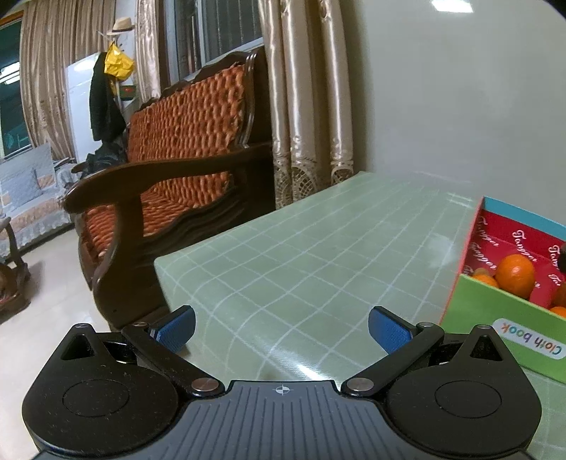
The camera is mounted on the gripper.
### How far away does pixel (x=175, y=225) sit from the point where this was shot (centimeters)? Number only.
65.5

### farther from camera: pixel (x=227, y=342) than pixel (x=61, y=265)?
No.

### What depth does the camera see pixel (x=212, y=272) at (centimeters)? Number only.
27.8

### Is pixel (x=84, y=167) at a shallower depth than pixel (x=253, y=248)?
No.

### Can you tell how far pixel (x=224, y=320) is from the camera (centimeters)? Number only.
21.8

